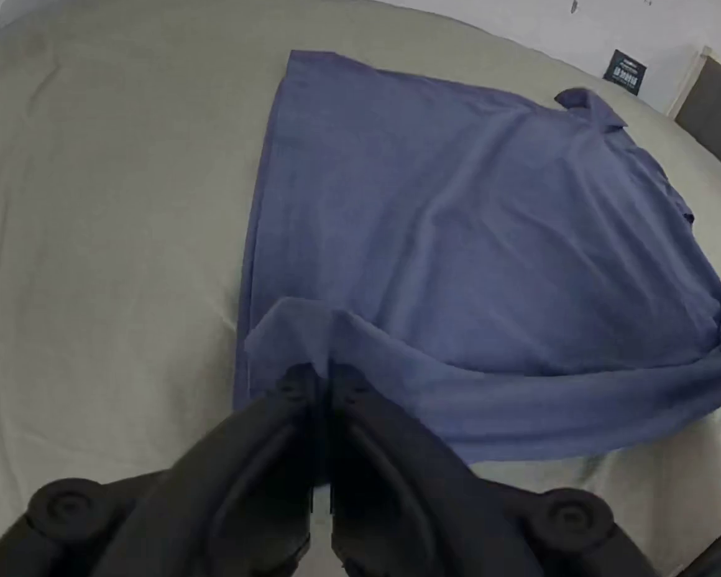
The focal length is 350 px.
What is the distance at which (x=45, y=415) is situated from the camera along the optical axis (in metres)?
0.13

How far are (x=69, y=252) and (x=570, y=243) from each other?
0.39m

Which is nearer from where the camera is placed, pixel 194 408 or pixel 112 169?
pixel 194 408

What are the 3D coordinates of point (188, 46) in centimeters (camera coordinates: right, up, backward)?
(-23.1, 32.0, -35.7)

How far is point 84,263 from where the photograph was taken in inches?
7.13

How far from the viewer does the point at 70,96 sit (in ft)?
0.84

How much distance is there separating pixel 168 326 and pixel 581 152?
47.6 centimetres

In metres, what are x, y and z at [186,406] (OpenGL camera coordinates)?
(-0.087, -0.064, -0.162)

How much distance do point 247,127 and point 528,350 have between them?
0.29 meters

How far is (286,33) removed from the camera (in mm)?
436

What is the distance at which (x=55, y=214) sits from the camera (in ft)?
0.62

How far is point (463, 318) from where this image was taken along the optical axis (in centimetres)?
22.4

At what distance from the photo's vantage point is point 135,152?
23.8cm

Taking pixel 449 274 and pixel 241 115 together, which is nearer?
pixel 449 274

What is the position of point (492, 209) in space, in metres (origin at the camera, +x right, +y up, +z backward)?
(0.118, 0.066, -0.294)

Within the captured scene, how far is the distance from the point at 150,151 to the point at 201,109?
78 mm

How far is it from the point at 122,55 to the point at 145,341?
406mm

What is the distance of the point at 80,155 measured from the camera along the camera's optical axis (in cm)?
22.2

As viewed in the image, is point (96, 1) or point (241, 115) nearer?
point (241, 115)

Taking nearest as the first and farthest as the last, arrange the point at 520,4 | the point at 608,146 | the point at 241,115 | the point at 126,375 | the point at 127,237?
the point at 126,375 < the point at 127,237 < the point at 241,115 < the point at 608,146 < the point at 520,4

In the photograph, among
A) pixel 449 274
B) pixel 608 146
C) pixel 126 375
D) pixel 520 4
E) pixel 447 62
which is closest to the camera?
pixel 126 375

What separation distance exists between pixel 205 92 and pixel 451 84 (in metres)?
0.30

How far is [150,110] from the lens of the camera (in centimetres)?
26.8
